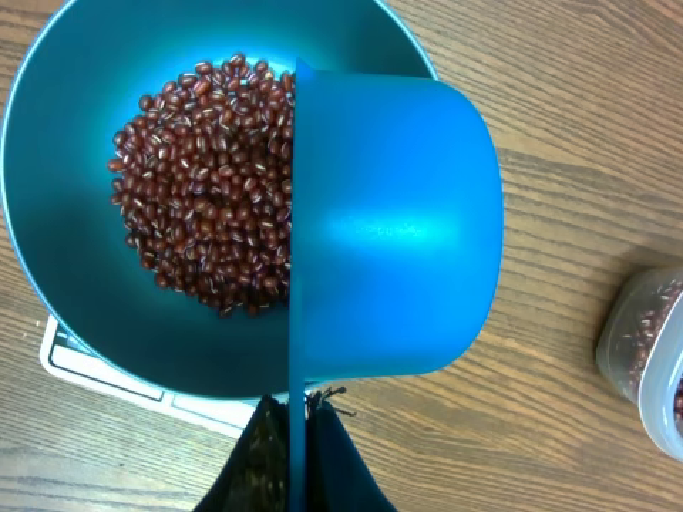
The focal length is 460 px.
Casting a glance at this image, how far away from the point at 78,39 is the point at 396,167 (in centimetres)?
13.3

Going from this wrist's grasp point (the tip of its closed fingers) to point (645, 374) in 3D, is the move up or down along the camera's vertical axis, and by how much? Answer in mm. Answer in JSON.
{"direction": "down", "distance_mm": 27}

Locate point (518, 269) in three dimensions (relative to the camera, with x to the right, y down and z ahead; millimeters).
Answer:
(110, 8, 297)

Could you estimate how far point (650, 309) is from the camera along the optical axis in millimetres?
274

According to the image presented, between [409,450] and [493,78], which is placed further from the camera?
[409,450]

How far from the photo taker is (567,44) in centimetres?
28.0

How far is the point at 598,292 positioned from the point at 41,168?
318 mm

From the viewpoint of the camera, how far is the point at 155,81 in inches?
8.05

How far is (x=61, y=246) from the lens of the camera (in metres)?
0.177

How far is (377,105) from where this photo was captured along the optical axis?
108mm

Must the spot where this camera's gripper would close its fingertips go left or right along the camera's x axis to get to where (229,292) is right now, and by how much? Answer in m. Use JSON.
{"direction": "left", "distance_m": 0.046}

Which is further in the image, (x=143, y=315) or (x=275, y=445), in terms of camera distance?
(x=143, y=315)

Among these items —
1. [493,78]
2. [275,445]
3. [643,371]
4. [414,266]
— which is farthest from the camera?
[493,78]

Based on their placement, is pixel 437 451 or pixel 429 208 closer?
pixel 429 208

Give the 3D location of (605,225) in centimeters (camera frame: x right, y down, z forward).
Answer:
(16.5, -1.9, 30.1)

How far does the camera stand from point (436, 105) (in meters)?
0.113

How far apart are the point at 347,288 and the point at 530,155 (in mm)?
228

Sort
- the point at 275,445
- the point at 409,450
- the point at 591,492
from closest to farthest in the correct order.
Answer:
the point at 275,445 → the point at 409,450 → the point at 591,492

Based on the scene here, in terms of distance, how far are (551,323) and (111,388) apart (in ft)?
0.897

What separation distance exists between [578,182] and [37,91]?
11.40 inches

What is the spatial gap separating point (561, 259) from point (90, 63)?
0.917 feet

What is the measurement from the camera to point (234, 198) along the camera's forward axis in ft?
0.662

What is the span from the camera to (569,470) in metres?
0.327

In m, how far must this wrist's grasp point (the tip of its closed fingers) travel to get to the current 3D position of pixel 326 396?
0.197

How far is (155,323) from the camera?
0.202 metres

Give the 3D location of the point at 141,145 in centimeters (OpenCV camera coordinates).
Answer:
(-9.3, -5.1, 20.7)

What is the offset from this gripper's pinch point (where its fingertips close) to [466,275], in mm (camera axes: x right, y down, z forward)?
(36, -30, 12)
